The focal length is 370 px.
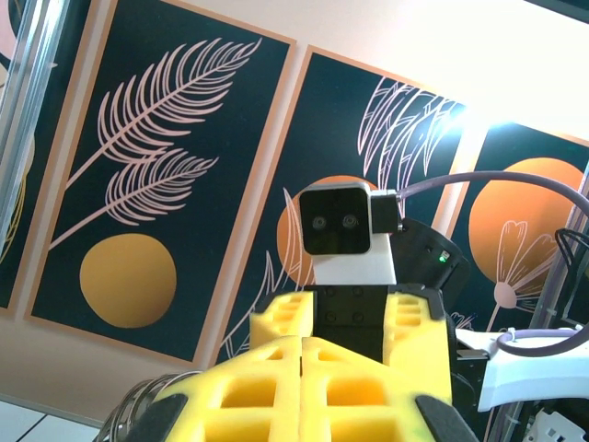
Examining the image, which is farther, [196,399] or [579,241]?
[579,241]

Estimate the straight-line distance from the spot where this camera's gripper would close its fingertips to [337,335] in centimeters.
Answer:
12.5

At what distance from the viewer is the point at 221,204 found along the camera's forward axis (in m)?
0.663

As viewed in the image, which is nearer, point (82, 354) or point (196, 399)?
point (196, 399)

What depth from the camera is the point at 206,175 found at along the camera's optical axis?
2.157 feet

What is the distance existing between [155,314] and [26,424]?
0.242m

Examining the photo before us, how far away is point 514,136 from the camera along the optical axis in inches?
26.38

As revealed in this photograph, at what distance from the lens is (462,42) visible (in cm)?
65.3

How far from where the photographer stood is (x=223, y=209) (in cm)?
66.4

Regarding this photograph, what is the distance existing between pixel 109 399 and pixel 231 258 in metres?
0.348

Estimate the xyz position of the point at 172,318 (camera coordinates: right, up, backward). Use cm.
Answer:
(-22.4, -17.7, -67.7)

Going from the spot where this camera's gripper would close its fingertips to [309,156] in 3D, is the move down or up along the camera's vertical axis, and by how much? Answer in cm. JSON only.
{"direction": "up", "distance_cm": 15.5}

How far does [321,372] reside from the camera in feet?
0.236

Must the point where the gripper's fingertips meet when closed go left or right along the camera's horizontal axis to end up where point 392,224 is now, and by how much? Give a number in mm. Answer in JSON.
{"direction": "right", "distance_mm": 56}

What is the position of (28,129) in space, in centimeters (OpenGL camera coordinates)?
(-46.2, 16.4, -63.0)

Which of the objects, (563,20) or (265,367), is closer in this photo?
(265,367)

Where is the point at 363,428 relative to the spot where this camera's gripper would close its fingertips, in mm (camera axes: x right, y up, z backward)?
(10, 0, 34)

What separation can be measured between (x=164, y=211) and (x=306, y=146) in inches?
11.18

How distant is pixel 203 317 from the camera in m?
0.679

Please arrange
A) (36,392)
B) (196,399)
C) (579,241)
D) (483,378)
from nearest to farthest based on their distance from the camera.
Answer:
(196,399) < (483,378) < (579,241) < (36,392)

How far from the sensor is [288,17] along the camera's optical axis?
0.638 meters

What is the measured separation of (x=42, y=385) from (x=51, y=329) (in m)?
0.106

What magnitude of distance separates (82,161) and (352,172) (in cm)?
48.6

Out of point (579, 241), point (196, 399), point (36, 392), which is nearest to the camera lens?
point (196, 399)

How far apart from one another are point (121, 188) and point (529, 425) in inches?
33.87

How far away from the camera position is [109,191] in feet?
2.147

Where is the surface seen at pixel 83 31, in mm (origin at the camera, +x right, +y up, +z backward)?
(-365, 334, -629)
